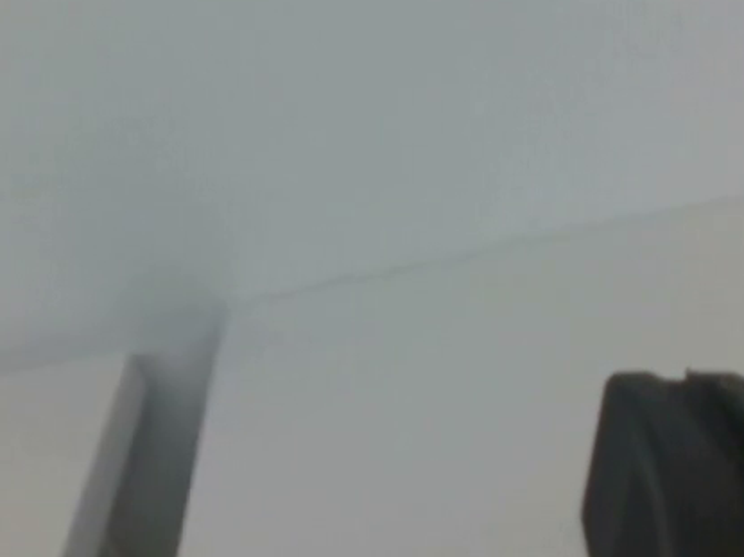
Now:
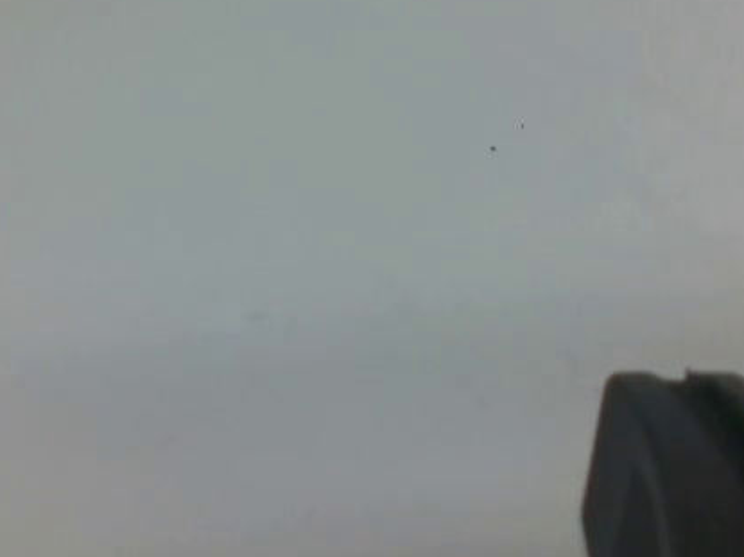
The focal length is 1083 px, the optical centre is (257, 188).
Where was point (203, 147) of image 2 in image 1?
out of view
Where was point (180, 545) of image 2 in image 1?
out of view
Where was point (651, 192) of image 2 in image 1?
out of view
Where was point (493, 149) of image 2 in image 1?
out of view
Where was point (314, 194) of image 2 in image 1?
out of view
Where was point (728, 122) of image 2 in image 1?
out of view
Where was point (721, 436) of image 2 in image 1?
on the gripper
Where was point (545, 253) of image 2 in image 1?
out of view
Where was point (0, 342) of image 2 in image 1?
out of view
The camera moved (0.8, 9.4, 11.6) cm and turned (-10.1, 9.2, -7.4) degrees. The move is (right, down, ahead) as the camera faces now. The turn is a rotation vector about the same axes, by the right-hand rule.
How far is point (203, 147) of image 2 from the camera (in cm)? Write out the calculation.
Same point in image 1: out of view, so can't triangulate
Depth by eye ≈ 33.0 cm
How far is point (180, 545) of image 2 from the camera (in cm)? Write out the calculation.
Same point in image 1: out of view, so can't triangulate
Depth by eye ≈ 22.7 cm
